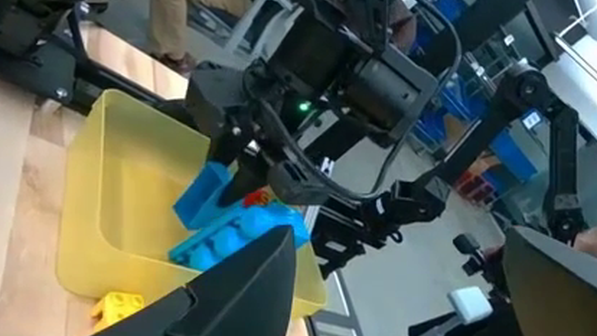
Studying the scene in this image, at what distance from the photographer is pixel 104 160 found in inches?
19.43

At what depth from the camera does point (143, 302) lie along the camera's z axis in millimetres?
386

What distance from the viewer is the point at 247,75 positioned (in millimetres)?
407

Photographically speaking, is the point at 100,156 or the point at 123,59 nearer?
the point at 100,156

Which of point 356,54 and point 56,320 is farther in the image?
point 356,54

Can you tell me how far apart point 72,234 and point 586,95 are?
17.064 feet

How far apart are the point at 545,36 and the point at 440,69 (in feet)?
16.73

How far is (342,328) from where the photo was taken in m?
2.20

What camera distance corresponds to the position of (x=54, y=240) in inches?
15.58

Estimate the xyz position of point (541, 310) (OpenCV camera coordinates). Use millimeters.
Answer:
(46, 27, 83)

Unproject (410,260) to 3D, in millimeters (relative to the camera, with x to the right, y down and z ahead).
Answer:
(820, 675, 3338)

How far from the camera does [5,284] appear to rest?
0.34 meters

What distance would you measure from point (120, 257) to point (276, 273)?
0.30 m

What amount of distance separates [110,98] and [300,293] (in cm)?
27.4

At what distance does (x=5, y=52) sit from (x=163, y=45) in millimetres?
1490

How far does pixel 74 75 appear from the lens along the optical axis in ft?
1.64

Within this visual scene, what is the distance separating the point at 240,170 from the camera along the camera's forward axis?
43.9cm

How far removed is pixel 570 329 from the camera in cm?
7.3

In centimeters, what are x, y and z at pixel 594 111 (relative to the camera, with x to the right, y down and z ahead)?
(300.6, -57.5, 436.8)

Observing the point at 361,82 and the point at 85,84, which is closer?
the point at 361,82

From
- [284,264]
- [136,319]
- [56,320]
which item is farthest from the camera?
[56,320]

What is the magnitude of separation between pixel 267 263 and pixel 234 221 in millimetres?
333

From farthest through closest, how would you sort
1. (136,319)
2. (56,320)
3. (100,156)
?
1. (100,156)
2. (56,320)
3. (136,319)
